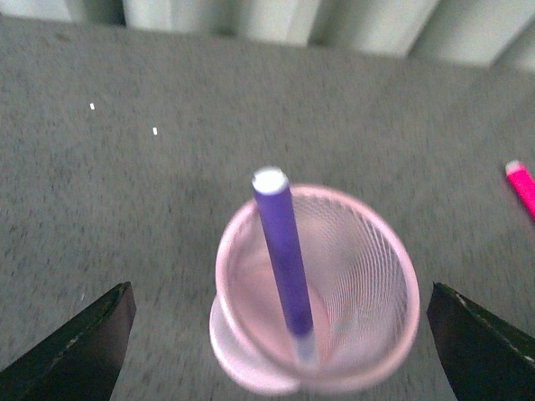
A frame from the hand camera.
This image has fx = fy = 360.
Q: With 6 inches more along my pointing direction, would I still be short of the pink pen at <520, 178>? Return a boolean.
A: true
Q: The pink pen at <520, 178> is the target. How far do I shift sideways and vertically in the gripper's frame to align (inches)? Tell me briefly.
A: Go 9.9 inches to the right and 2.5 inches down.
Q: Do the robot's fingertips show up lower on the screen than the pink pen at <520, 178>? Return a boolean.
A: True.
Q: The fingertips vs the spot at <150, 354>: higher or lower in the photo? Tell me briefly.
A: The fingertips are higher in the photo.
